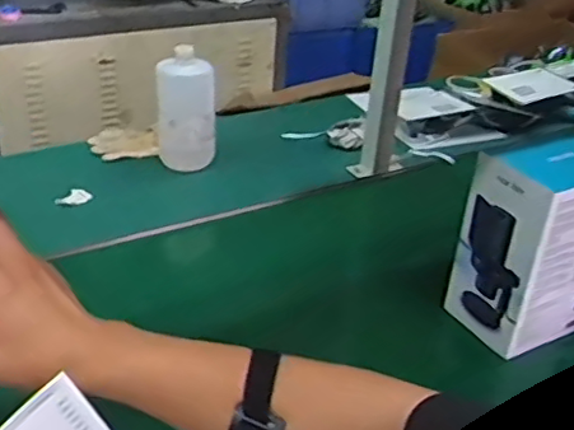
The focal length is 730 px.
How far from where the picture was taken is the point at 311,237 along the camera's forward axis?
3.752 feet

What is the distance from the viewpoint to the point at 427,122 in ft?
4.848

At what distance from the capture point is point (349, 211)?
46.36 inches

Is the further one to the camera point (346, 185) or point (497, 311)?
point (346, 185)

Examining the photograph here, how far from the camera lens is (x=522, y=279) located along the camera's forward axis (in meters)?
0.851

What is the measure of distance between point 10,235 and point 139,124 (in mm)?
1870

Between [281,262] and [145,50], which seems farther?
[145,50]

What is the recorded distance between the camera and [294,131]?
1.416 meters

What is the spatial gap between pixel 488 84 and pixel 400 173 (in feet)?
1.632

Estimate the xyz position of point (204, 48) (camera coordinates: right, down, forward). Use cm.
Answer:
(-28.7, -57.6, 254.3)

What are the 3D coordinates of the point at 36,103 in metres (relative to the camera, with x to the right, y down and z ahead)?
(-0.753, -0.334, 2.205)

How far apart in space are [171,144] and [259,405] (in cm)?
82.6

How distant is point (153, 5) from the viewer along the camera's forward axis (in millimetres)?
2359

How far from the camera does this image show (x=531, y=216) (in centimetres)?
81.0

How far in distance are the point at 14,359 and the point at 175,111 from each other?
776 mm

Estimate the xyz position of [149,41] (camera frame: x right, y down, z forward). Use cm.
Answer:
(-40.6, -51.3, 216.9)

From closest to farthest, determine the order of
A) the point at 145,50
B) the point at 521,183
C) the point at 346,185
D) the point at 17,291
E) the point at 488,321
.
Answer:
the point at 17,291 < the point at 521,183 < the point at 488,321 < the point at 346,185 < the point at 145,50

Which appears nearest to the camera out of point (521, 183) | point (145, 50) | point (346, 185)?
point (521, 183)

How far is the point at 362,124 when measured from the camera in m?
1.408

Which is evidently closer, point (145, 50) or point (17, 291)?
point (17, 291)

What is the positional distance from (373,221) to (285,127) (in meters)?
0.330

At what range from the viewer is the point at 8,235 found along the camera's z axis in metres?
0.511

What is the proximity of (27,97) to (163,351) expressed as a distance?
1.851 metres
